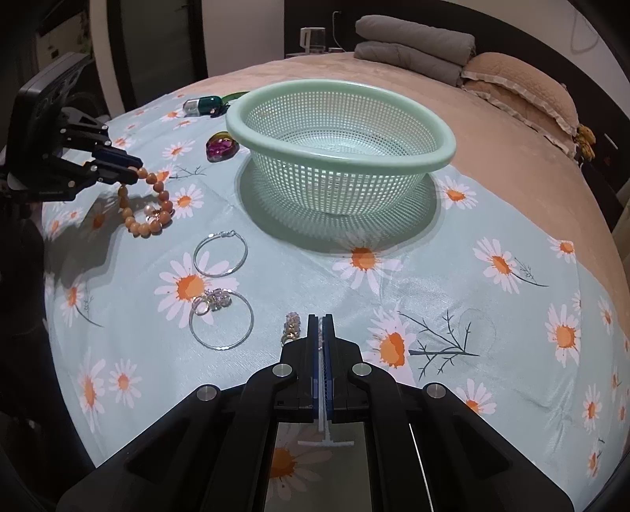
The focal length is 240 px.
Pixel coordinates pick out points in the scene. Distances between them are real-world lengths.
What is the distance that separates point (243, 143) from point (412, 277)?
155mm

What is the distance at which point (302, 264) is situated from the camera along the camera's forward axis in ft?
0.59

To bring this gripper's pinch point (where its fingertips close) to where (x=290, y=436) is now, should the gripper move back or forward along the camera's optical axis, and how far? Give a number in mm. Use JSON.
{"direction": "back", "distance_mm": 21}

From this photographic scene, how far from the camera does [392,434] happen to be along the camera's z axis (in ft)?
0.16

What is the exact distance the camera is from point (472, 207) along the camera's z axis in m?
0.22

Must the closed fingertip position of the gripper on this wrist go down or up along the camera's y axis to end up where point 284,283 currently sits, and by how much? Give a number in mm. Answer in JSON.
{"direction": "up", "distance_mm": 21}

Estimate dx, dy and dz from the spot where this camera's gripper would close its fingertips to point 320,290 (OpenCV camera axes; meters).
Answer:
(0.004, -0.017, 0.038)

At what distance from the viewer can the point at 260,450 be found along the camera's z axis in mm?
47

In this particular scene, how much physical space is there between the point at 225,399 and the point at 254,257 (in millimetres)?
125

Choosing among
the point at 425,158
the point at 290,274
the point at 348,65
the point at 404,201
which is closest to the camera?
the point at 425,158

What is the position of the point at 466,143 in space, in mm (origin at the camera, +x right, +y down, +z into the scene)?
(270, -210, 328)

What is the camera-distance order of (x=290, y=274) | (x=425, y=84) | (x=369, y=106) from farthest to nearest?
(x=425, y=84)
(x=369, y=106)
(x=290, y=274)

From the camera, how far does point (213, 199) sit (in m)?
0.22

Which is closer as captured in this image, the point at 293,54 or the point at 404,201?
the point at 404,201

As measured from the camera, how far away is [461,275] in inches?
6.66

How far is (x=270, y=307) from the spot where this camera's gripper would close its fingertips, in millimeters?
42

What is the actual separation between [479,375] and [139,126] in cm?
67.5

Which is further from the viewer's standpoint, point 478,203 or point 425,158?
point 478,203

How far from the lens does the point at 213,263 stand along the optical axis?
177 millimetres

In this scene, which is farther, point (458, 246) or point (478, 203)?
point (478, 203)

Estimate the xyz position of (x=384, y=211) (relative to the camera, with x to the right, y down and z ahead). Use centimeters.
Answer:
(6.5, -4.7, 21.4)

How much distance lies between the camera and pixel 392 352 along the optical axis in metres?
0.14

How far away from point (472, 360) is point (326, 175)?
0.16 m

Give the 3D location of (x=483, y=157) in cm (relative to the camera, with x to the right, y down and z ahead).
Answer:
(28.1, -17.3, 30.2)

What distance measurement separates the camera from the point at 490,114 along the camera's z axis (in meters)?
0.55

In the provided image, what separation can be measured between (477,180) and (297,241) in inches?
10.00

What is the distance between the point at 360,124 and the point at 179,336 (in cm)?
30.6
